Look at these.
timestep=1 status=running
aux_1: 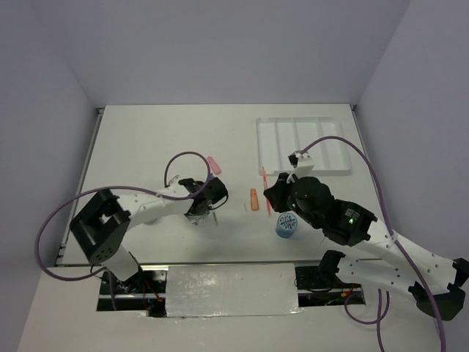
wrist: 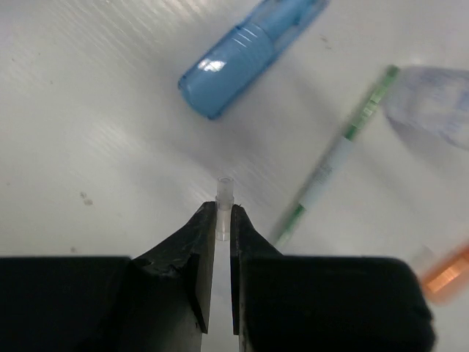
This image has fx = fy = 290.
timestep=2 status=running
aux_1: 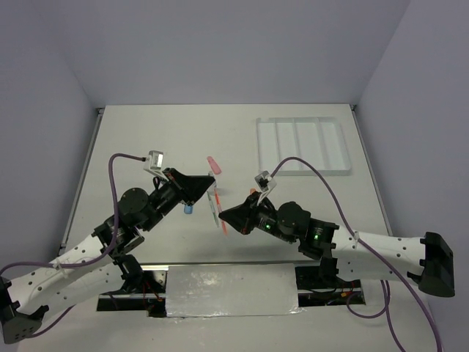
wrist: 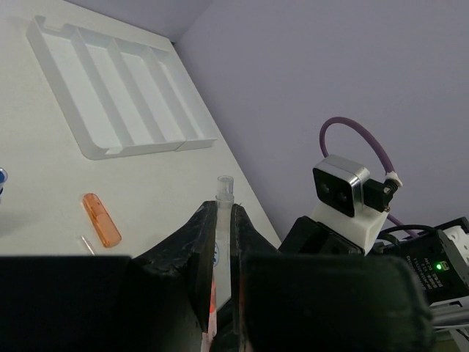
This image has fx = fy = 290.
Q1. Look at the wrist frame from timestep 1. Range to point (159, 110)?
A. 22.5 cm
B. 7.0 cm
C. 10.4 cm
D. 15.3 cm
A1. D.

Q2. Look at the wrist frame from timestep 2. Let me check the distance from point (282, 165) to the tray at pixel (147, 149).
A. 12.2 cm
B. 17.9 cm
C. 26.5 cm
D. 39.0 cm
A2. D.

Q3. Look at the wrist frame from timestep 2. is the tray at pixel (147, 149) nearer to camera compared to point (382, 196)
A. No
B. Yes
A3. A.

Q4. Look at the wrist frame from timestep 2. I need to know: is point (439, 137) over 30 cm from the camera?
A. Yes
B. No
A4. A.

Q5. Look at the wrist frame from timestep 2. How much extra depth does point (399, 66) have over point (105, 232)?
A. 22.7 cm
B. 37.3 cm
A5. A.

